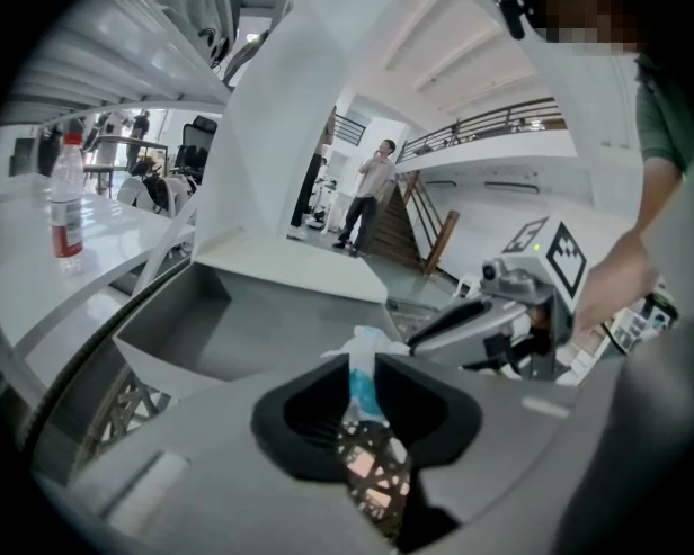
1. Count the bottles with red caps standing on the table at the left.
There is one.
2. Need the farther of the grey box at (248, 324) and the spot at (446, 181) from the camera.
the spot at (446, 181)
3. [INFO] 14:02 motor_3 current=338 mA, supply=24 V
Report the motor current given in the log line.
The motor current is 338 mA.
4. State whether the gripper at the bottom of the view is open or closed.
The gripper is closed on an item.
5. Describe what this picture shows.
A gripper with black jaws holds a crinkled packet near an open grey box, with a bottle on a white table to the left and people and a staircase in the background.
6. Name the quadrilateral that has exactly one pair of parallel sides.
A trapezoid (trapezium)
